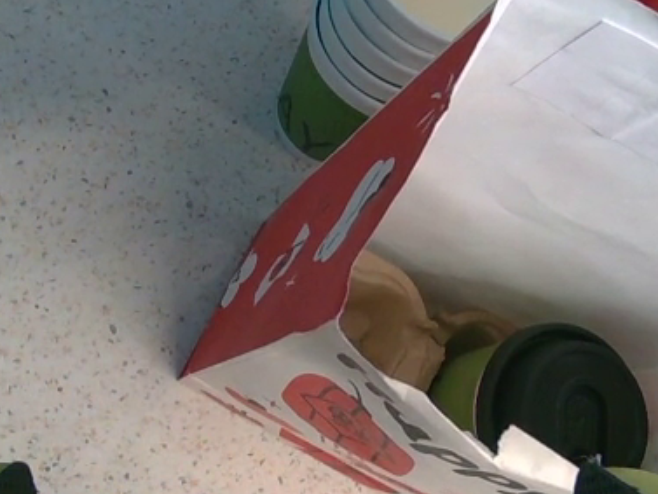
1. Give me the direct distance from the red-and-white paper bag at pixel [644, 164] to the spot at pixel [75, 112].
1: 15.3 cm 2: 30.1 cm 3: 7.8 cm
2: 30.1 cm
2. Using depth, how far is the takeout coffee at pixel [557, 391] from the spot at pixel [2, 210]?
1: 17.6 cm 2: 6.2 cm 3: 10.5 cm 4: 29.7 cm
4: 29.7 cm
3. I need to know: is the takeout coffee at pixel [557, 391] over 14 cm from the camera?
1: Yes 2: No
1: Yes
